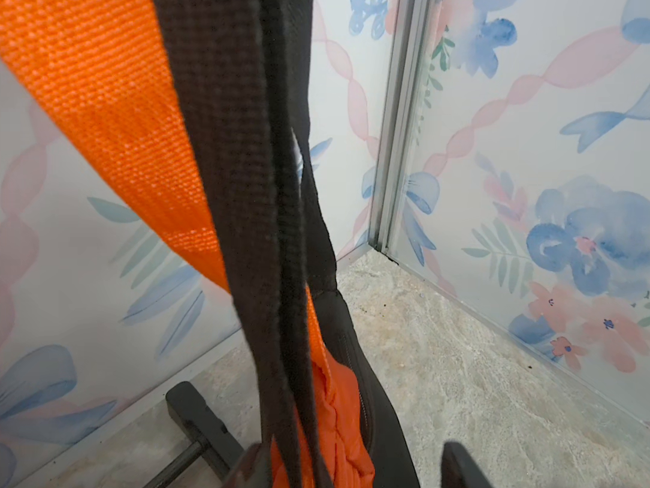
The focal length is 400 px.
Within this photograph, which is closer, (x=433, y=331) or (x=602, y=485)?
(x=602, y=485)

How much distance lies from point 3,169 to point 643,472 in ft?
2.02

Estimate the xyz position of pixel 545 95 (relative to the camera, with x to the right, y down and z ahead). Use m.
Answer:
(0.242, -0.153, 0.416)

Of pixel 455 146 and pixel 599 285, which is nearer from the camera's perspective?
pixel 599 285

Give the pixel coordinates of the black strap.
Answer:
[226,112]

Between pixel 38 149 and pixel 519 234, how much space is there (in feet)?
1.65

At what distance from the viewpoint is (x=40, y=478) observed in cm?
39.3

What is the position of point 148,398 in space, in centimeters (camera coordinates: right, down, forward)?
(-18.8, 15.5, 45.7)

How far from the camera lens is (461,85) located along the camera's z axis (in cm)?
48.3

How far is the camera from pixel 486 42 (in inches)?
17.30

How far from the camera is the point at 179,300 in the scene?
446 mm

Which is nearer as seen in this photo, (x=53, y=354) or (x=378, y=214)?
(x=53, y=354)

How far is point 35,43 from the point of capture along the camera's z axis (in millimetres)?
84

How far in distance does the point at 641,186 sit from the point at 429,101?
262 millimetres

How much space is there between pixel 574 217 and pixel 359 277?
0.945ft

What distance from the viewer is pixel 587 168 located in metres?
0.41

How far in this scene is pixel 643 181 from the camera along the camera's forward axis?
1.248 feet

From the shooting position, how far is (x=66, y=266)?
343 mm
